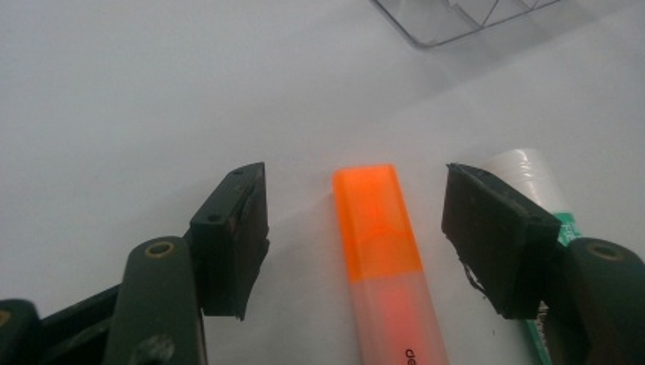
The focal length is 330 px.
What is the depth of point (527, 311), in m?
0.07
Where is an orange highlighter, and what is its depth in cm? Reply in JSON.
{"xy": [399, 333], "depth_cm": 9.6}
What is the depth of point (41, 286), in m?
0.11
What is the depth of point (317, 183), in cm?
13.3
